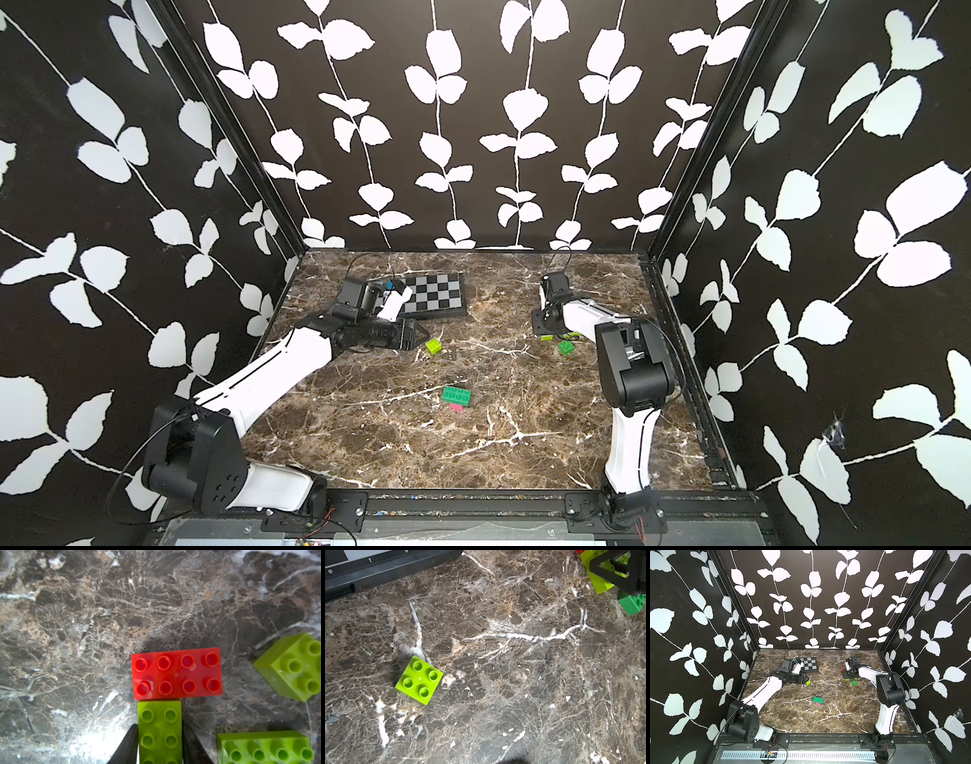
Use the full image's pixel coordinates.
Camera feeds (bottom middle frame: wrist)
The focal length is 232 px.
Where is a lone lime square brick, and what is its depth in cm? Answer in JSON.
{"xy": [420, 680], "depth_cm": 20.8}
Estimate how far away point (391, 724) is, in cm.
21.0
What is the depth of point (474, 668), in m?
0.25
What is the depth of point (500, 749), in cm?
25.3
